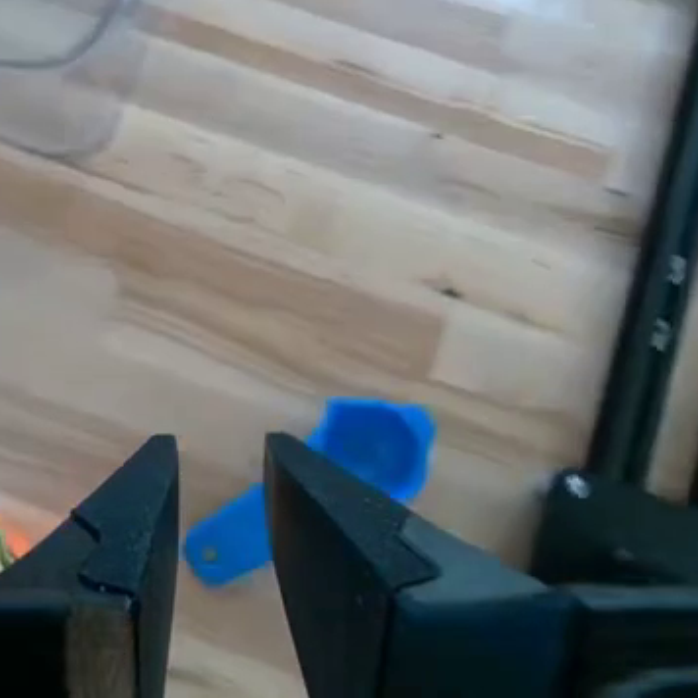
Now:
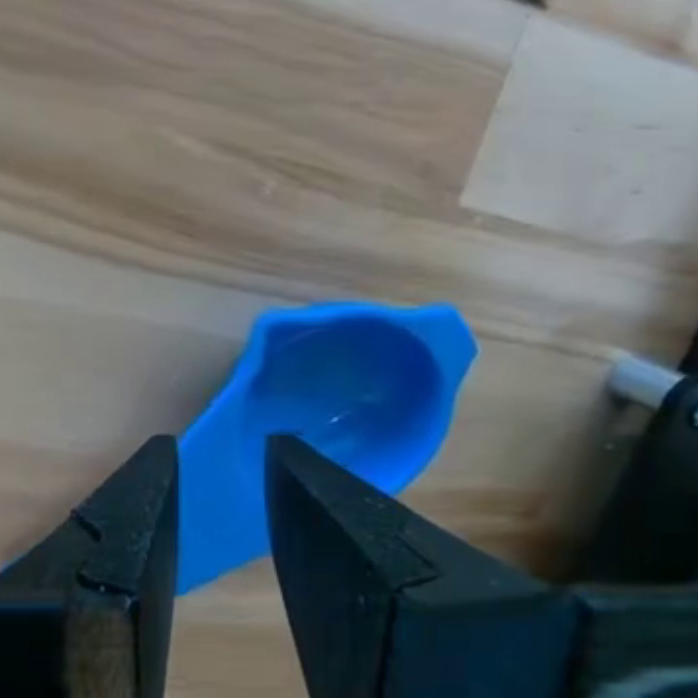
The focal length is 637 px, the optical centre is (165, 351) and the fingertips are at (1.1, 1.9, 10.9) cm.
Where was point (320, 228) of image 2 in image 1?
[359, 377]
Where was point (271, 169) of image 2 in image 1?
[335, 349]
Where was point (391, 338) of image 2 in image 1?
[393, 422]
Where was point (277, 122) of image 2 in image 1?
[339, 330]
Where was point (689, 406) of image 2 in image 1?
[563, 485]
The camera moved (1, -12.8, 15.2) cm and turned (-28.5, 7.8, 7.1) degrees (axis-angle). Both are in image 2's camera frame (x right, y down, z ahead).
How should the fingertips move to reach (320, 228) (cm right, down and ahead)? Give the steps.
In image 1: (359, 377)
Lens distortion: small
Without the rotation = (359, 377) rotated by (28.5, -7.8, -7.1) degrees = (264, 21)
Shift in y = 21 − 228 = -207 px
Pixels from centre = 21 − 351 = -330 px
Depth = (focal length × move down − pixels from centre × move ahead) / shift = (637 × (-12.8) − (-330) × 15.2) / (-207) = (-8153.6 − (-5016)) / (-207) = -3137.6 / (-207) = 15.2 cm
Right of the camera = (x − centre x) × depth / focal length = (320 − 165) × 15.2 / 637 = 3.7 cm
Down from the camera = (y − centre y) × depth / focal length = (228 − 351) × 15.2 / 637 = -2.9 cm
Offset = (right, down, depth) − fingertips = (3.7, -2.9, 15.2) − (1.1, 1.9, 10.9) = (2.6, -4.8, 4.3) cm
If I closed now, would that point be between the fingertips? no
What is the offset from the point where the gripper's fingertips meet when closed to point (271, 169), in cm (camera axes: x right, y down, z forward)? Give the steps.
In image 1: (335, 349)
Lens distortion: small
Without the rotation = (335, 349) rotated by (28.5, -7.8, -7.1) degrees = (238, -11)
Shift in y = -11 − 169 = -180 px
Pixels from centre = -11 − 351 = -362 px
Depth = (focal length × move down − pixels from centre × move ahead) / shift = (637 × (-12.8) − (-362) × 15.2) / (-180) = (-8153.6 − (-5502.4)) / (-180) = -2651.2 / (-180) = 14.7 cm
Right of the camera = (x − centre x) × depth / focal length = (271 − 165) × 14.7 / 637 = 2.4 cm
Down from the camera = (y − centre y) × depth / focal length = (169 − 351) × 14.7 / 637 = -4.2 cm
Offset = (right, down, depth) − fingertips = (2.4, -4.2, 14.7) − (1.1, 1.9, 10.9) = (1.3, -6.1, 3.8) cm
If I closed now, would that point be between the fingertips? no
